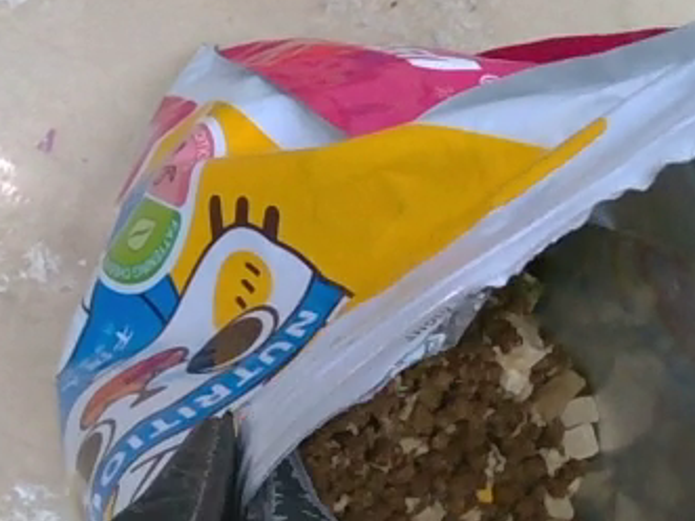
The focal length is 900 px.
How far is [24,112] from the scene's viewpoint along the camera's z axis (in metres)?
0.399

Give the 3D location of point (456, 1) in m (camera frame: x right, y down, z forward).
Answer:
(0.053, -0.130, 0.460)

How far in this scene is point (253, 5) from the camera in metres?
0.430

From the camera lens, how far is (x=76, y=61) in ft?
1.331

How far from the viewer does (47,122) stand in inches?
15.82

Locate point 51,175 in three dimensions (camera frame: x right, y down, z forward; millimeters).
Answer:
(-135, -38, 402)

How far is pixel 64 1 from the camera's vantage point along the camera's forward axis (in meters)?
0.404

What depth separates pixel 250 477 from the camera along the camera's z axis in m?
0.125

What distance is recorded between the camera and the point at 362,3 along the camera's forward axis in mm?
446

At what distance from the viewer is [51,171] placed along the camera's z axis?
402mm

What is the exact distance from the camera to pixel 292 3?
0.435 meters
